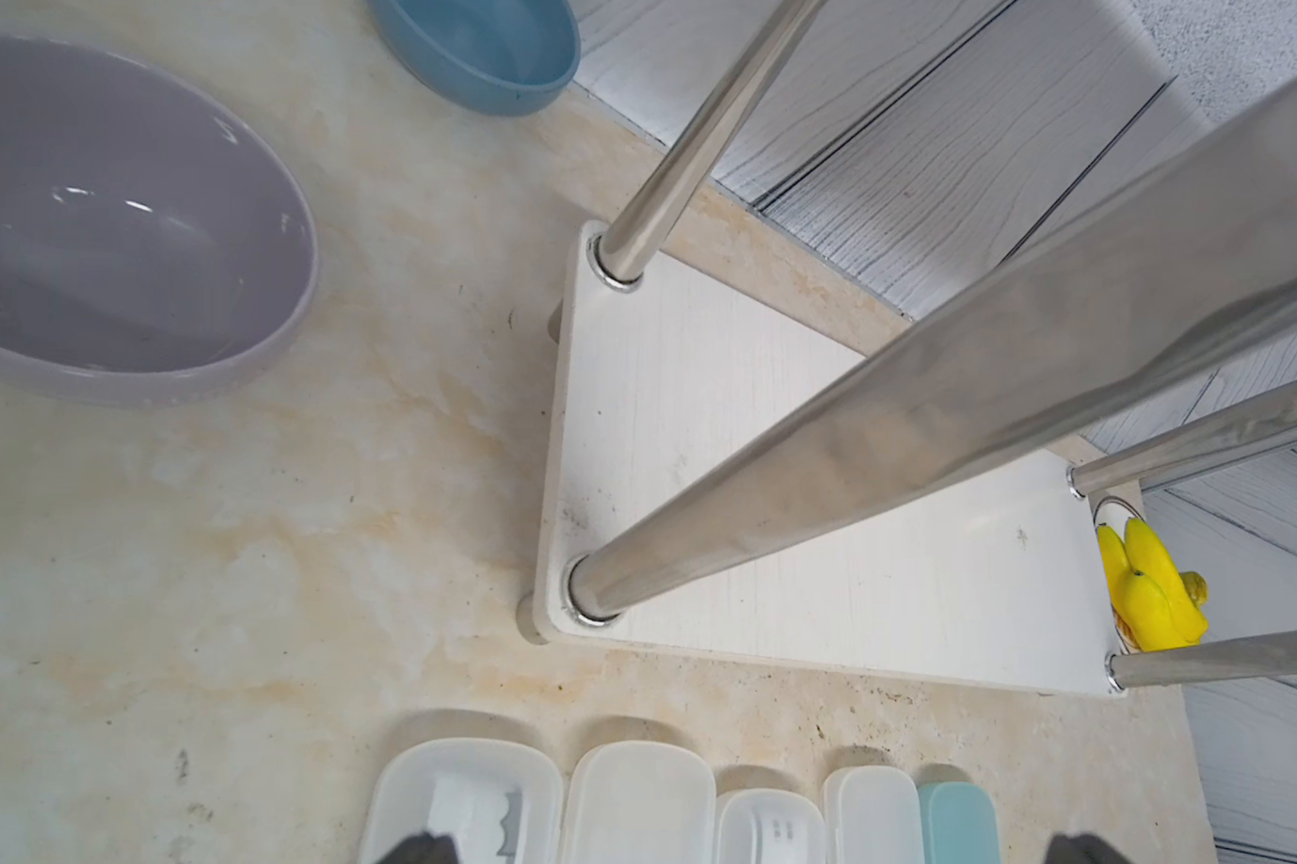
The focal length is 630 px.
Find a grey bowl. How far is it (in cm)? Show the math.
Position in the image: (62, 218)
Endpoints: (2, 376), (122, 56)
Apparent size = sqrt((122 - 2)**2 + (376 - 56)**2) = 342 px
True size ~ 11.2 cm
Depth = focal length * true size / apparent size = 630 * 11.2 / 342 = 20.6 cm
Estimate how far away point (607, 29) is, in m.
0.41
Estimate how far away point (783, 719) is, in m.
0.39
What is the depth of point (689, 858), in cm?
31.0
